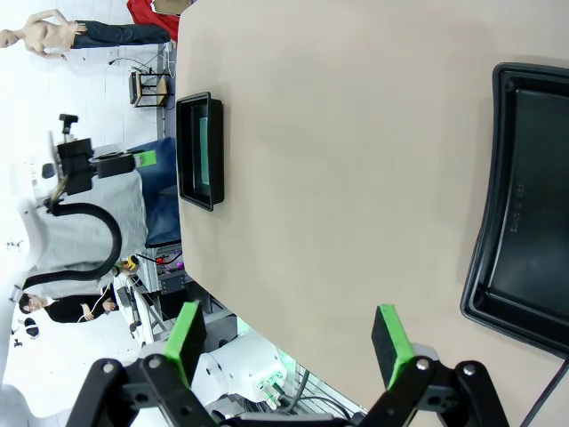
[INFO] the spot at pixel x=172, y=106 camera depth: 107.8 inches
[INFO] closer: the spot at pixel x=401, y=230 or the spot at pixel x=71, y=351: the spot at pixel x=401, y=230
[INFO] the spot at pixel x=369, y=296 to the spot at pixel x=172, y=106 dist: 114.7 inches
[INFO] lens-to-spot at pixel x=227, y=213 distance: 20.6 inches
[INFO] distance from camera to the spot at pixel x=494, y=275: 8.5 inches
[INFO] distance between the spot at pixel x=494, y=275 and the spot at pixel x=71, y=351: 144.9 inches
